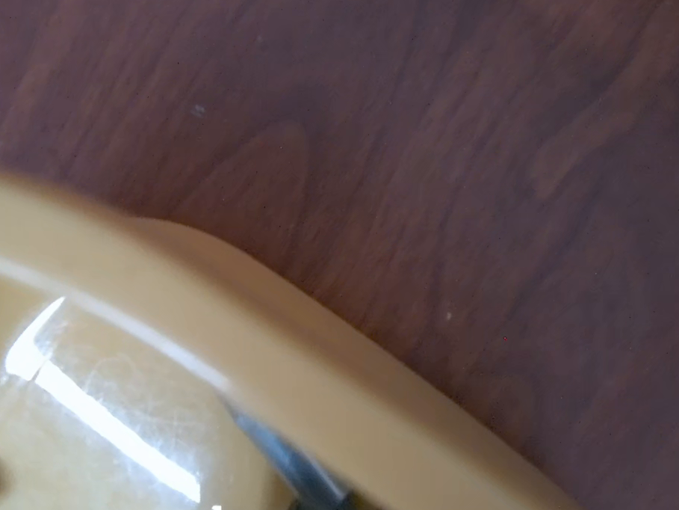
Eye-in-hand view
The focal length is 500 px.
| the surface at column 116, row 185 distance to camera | 9.3 cm |
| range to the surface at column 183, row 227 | 9.5 cm |
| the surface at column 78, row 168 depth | 9.3 cm |
